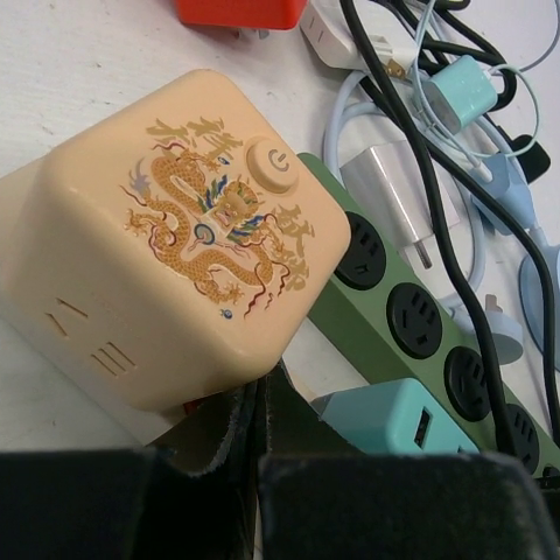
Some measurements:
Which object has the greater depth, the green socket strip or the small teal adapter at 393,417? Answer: green socket strip
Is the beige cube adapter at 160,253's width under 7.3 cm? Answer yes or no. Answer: Yes
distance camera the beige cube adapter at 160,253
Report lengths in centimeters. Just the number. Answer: 8.4
